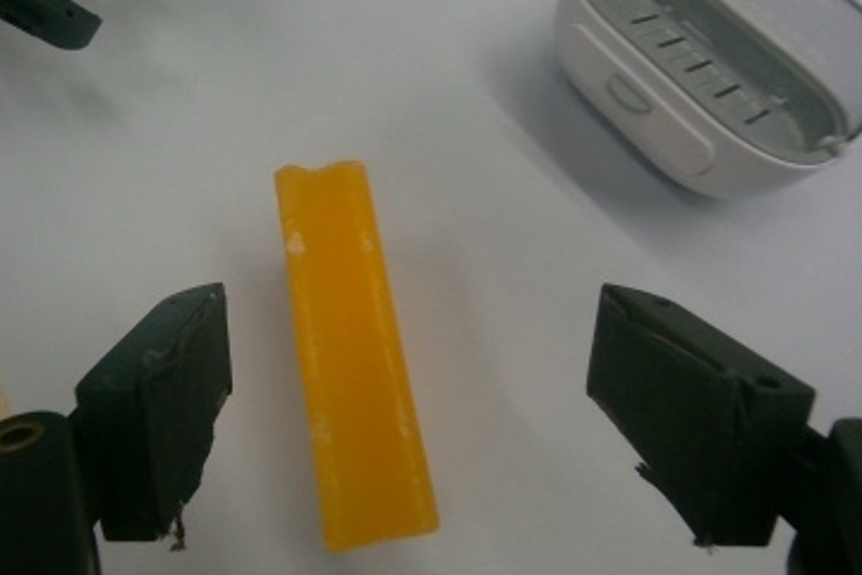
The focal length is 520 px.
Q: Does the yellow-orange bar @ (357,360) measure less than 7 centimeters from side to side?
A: Yes
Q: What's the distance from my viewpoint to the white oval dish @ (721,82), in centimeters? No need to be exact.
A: Around 23 centimeters
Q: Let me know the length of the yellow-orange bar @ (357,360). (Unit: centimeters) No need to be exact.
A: Around 11 centimeters
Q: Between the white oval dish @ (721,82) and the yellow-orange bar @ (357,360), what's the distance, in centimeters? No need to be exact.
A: Around 21 centimeters
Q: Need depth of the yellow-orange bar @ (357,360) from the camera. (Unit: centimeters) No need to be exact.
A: Around 15 centimeters
